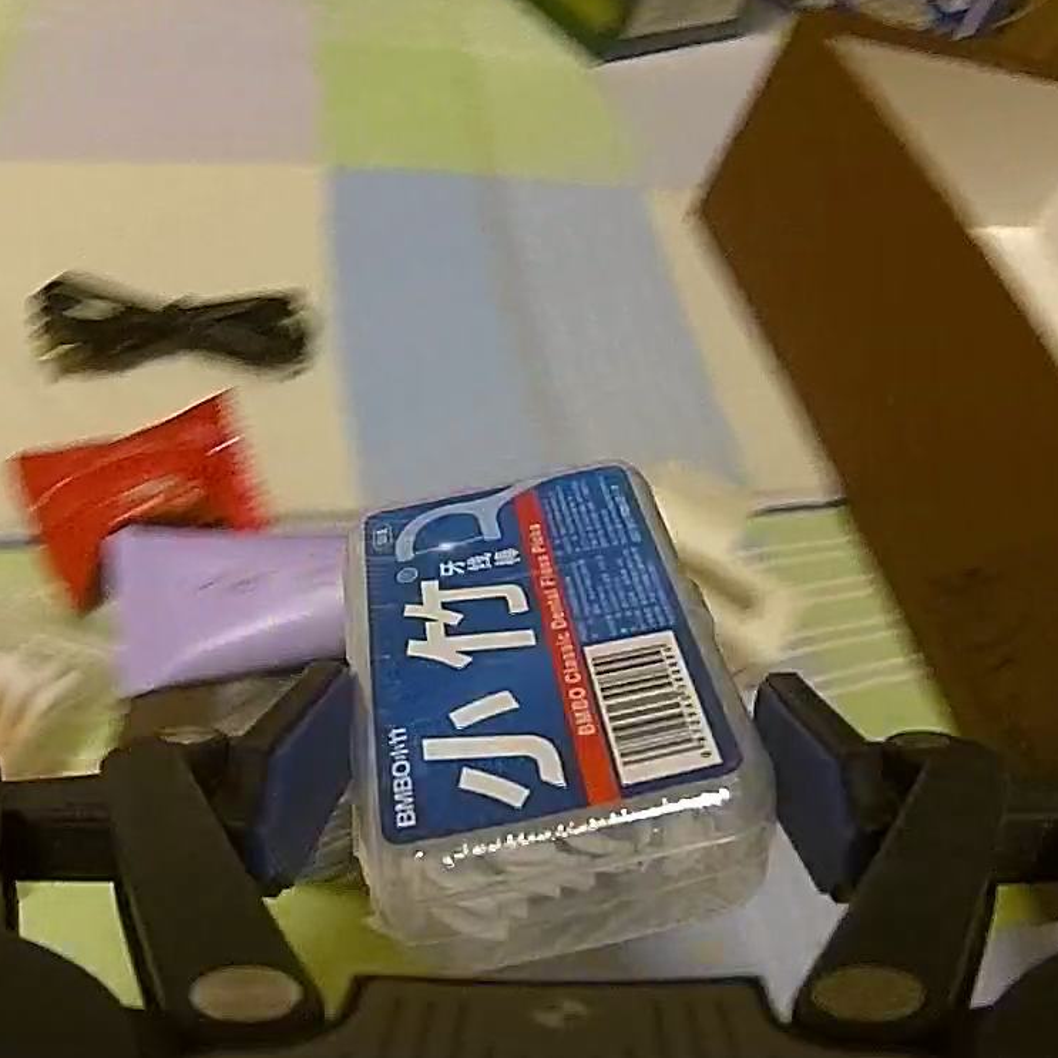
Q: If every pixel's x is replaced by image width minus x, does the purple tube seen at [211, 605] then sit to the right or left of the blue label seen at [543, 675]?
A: right
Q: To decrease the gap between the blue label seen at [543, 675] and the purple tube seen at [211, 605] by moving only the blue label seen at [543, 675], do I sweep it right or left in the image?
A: left
